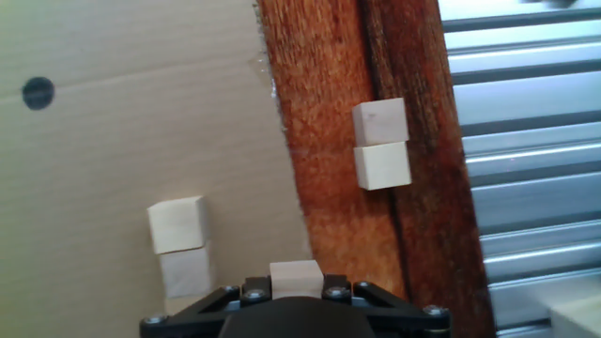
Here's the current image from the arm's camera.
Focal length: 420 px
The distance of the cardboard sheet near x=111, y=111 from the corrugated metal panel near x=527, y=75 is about 30.3 centimetres.
